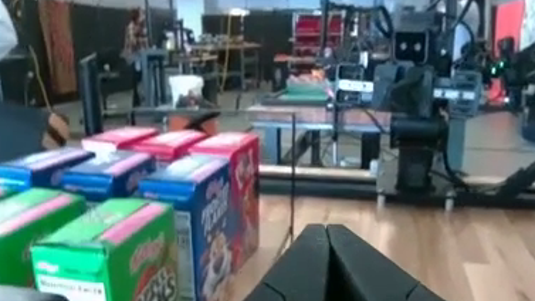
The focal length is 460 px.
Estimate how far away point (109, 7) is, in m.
4.595
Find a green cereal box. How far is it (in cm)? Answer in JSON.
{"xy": [107, 260], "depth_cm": 20.7}
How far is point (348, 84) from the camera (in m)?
0.628
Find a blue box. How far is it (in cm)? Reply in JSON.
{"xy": [192, 185], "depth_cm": 30.9}
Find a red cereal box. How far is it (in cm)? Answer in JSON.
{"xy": [236, 146], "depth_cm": 41.0}
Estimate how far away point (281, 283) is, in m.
0.073
